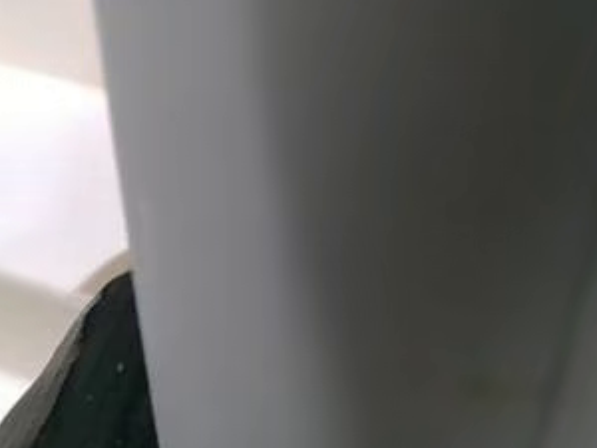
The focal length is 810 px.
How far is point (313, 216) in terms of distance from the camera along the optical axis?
0.05 metres

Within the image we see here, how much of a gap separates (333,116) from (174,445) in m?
0.03

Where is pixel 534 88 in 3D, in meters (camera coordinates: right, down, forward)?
(0.014, -0.008, 0.047)

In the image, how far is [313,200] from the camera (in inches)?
2.12

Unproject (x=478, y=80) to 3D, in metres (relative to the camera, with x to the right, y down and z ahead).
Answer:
(0.011, -0.009, 0.047)

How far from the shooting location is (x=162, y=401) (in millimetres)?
64

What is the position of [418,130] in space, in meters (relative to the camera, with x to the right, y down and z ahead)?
(0.007, -0.006, 0.049)

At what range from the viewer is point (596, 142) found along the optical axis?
0.162 feet

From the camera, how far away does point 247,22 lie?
0.06 metres

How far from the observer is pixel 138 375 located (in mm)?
65

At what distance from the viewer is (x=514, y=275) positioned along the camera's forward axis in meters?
0.05

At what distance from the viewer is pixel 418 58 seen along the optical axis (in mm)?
48

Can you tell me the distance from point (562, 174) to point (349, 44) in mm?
15

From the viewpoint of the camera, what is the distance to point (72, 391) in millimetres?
65

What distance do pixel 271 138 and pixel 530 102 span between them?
17mm
